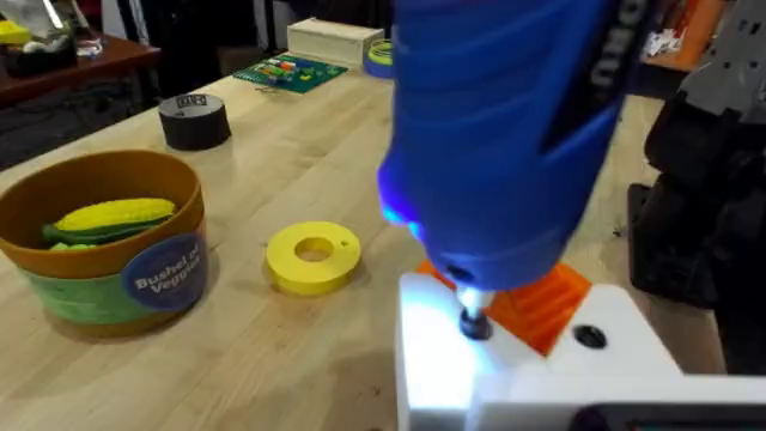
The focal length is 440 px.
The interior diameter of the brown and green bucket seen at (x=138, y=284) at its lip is 135 mm.
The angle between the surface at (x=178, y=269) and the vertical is 6°.
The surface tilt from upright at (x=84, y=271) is 4°.
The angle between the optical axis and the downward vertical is 54°.
